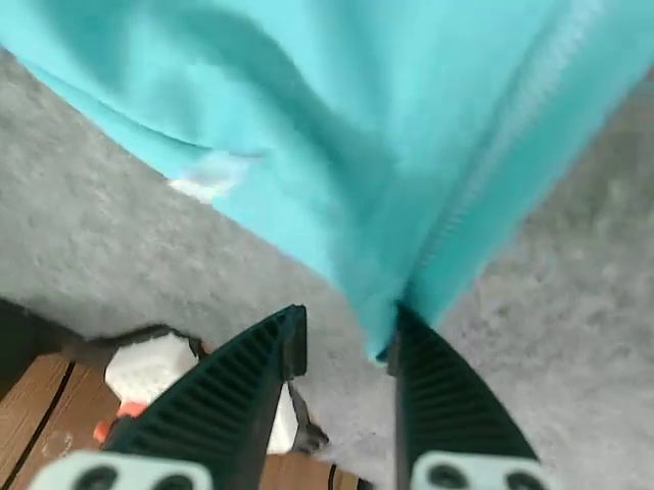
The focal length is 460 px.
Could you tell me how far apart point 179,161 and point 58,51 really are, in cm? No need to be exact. Approximately 4 centimetres.
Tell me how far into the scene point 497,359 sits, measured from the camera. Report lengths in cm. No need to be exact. Approximately 19 centimetres.
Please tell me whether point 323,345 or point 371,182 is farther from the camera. Point 323,345.
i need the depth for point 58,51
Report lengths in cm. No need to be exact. Approximately 13 centimetres.
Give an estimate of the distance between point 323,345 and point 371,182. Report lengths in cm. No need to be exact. Approximately 10 centimetres.
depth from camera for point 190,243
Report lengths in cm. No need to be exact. Approximately 18 centimetres.
